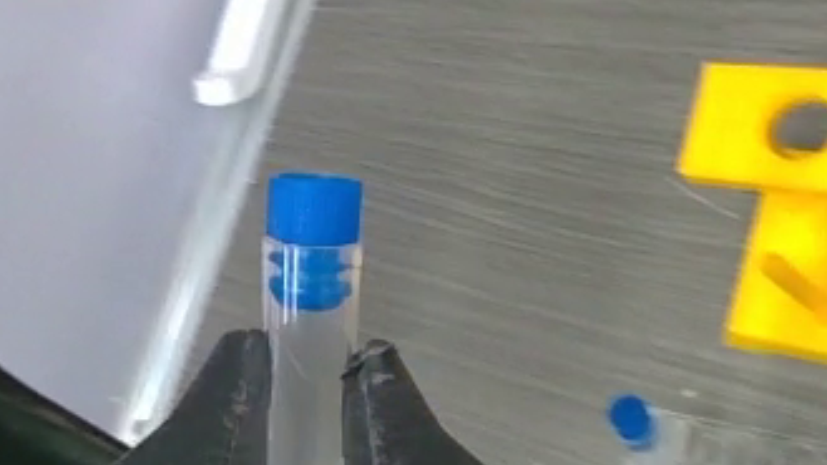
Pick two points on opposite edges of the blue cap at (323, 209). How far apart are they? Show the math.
Physical span ≈ 1.2 cm
Endpoints: (267, 209), (360, 209)
Apparent span = 360 − 267 = 93 px
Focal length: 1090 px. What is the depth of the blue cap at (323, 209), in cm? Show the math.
Distance from the camera = focal length × physical span ÷ apparent span = 1090 × 1.2 ÷ 93 = 14.1 cm
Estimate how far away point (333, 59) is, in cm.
58.7
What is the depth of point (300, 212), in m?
0.141
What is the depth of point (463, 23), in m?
0.537
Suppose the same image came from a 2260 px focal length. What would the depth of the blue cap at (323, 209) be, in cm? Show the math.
Distance from the camera = focal length × physical span ÷ apparent span = 2260 × 1.2 ÷ 93 = 29.2 cm
